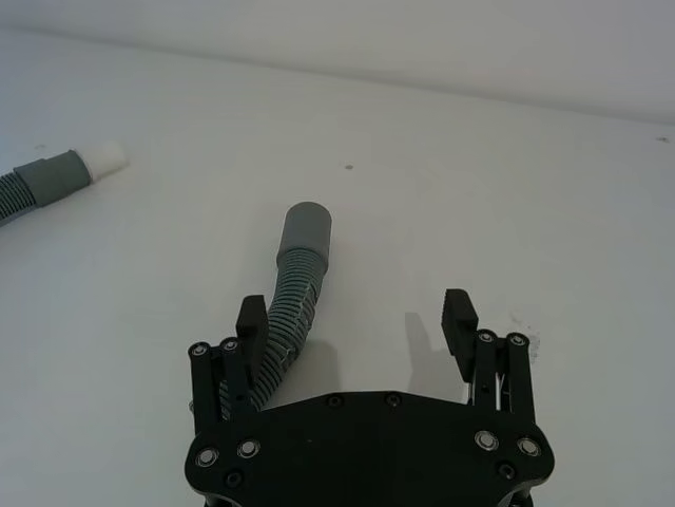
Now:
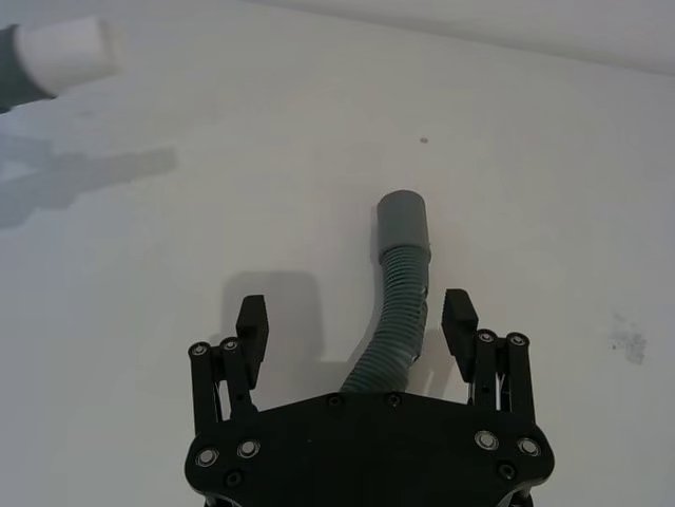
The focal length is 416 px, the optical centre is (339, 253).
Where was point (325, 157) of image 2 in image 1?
[245, 178]
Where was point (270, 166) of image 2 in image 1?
[192, 186]
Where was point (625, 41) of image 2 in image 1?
[538, 83]
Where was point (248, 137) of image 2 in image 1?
[176, 162]
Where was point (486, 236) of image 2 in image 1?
[388, 243]
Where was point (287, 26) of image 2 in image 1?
[233, 74]
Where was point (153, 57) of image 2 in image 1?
[104, 99]
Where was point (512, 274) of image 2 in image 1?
[408, 277]
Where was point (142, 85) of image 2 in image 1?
[89, 120]
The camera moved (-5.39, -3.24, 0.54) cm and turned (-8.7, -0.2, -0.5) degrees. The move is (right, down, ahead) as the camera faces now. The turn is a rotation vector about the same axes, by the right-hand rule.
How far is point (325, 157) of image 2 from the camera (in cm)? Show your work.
Match in image 1: (245, 178)
Lens distortion: small
Without the rotation = (245, 178) rotated by (8.7, 0.2, 0.5) degrees = (244, 110)
Disparity in x = 244 - 325 = -81 px
Pixels from centre = 244 - 339 = -95 px
Depth = (focal length * move right - pixels from centre * move ahead) / disparity = (416 * (-5.39) - (-95) * 0.54) / (-81) = (-2242.24 - (-51.3)) / (-81) = -2190.94 / (-81) = 27.0 cm
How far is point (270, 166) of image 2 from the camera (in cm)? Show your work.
Match in image 1: (192, 186)
Lens distortion: small
Without the rotation = (192, 186) rotated by (8.7, 0.2, 0.5) degrees = (189, 118)
Disparity in x = 189 - 270 = -81 px
Pixels from centre = 189 - 339 = -150 px
Depth = (focal length * move right - pixels from centre * move ahead) / disparity = (416 * (-5.39) - (-150) * 0.54) / (-81) = (-2242.24 - (-81)) / (-81) = -2161.24 / (-81) = 26.7 cm
